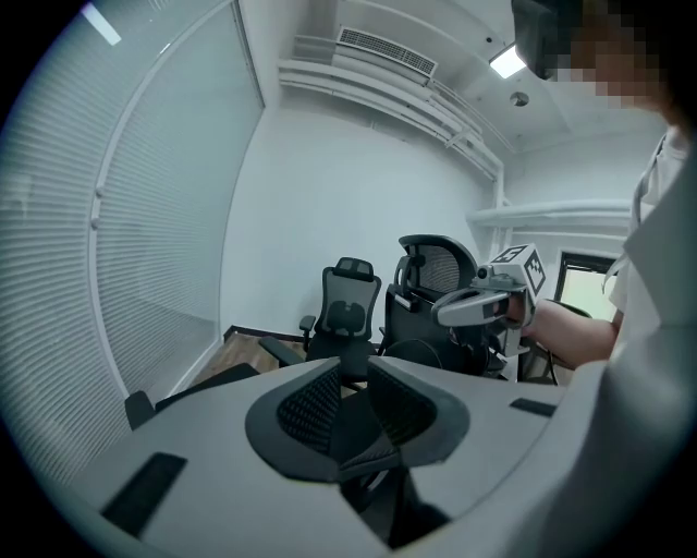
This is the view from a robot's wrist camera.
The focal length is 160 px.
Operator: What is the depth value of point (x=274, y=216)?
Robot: about 1.431 metres
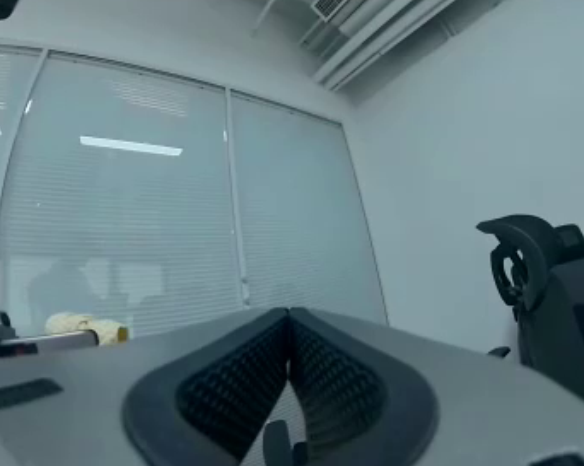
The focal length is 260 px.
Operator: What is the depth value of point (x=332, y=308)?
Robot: about 1.582 metres
